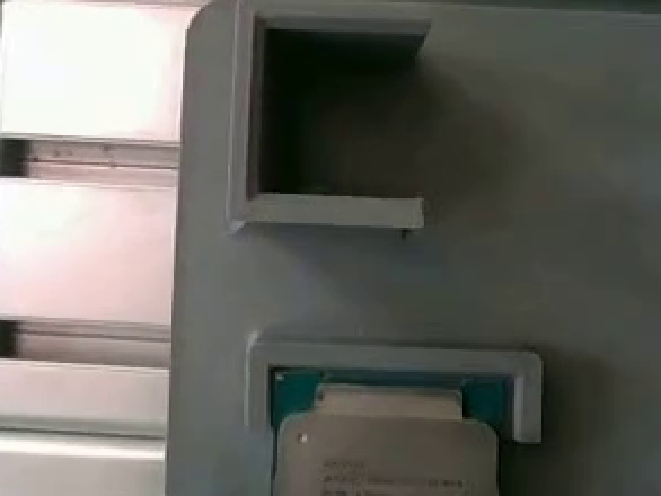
estimated depth of the point at (64,436)	19.9 cm.
estimated depth of the point at (479,23)	18.8 cm.
estimated depth of the point at (100,19)	19.3 cm.
